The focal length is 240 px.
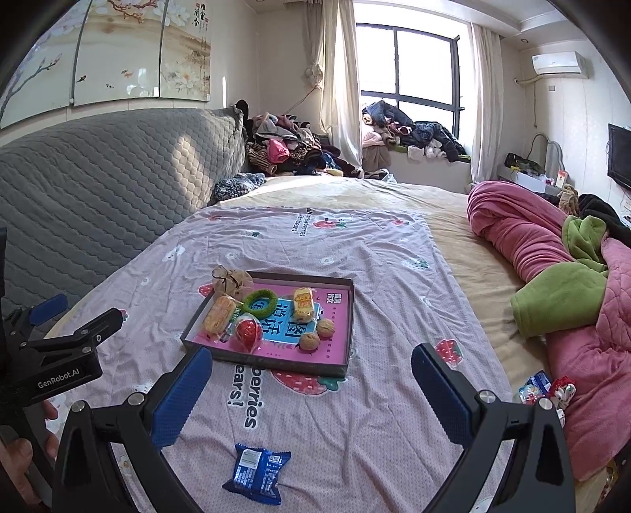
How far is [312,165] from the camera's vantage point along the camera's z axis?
1.84m

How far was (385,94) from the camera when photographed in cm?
250.9

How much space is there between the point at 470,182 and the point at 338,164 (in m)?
1.72

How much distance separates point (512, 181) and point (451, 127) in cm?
124.1

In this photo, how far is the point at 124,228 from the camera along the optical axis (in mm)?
682

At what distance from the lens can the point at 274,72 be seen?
2.01 meters

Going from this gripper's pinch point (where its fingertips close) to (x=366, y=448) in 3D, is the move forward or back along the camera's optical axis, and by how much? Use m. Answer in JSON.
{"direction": "forward", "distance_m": 0.121}

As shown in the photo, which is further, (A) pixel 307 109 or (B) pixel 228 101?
(A) pixel 307 109

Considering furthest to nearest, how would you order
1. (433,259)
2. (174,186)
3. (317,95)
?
1. (317,95)
2. (174,186)
3. (433,259)

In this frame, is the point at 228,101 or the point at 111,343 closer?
the point at 111,343

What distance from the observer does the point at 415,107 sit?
252.4 centimetres

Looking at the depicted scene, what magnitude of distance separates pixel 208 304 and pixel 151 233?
0.61 m

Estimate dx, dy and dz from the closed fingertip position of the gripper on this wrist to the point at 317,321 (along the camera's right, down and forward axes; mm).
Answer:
(6, 52, 334)

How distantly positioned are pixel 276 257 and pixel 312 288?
162 millimetres

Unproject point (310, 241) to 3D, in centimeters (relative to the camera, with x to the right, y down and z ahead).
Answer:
(-0.8, -10.1, 71.1)

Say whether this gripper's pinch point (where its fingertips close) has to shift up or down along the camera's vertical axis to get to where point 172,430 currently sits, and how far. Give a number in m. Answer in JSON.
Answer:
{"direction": "down", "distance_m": 0.021}

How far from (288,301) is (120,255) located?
2.216 feet

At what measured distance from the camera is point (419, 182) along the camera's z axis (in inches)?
98.89

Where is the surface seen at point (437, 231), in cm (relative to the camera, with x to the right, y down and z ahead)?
(46.7, -16.6, 81.9)

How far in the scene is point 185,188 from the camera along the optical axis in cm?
103.1

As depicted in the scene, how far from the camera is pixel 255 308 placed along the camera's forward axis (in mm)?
496

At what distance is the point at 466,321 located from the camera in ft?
1.42

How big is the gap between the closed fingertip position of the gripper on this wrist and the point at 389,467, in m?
0.24

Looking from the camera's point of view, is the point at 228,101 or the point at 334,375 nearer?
the point at 334,375

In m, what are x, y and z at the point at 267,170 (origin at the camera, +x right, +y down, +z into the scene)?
(-0.346, -0.799, 1.688)

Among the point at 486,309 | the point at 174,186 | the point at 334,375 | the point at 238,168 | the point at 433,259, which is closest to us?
the point at 334,375

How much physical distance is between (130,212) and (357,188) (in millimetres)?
1171
